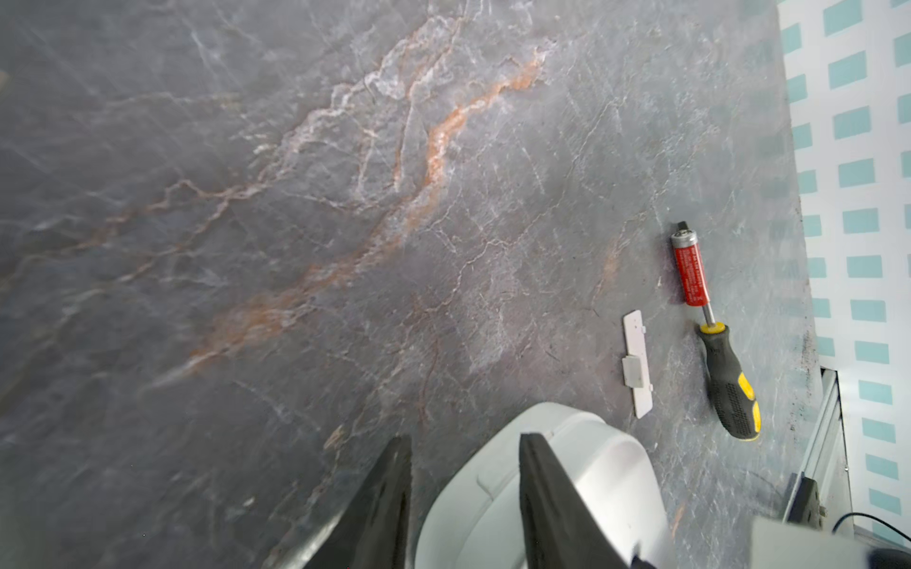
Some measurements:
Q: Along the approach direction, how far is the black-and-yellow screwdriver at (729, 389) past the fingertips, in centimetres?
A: 10.4 cm
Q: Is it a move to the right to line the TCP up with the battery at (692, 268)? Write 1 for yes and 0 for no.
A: 1
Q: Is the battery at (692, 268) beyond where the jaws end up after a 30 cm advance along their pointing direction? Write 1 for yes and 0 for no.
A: 0
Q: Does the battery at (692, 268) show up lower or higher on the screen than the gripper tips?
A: higher
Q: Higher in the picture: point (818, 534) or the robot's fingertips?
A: the robot's fingertips
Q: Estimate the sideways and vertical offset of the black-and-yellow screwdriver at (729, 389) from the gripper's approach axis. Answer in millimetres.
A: 191 mm to the right, 80 mm down
